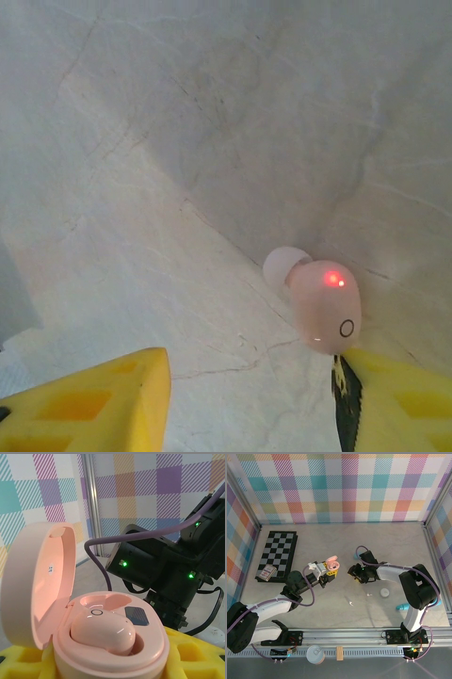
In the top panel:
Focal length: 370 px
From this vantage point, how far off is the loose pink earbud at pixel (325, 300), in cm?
8.5 centimeters
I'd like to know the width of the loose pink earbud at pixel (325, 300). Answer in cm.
1.8 centimeters
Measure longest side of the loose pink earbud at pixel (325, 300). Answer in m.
0.028 meters
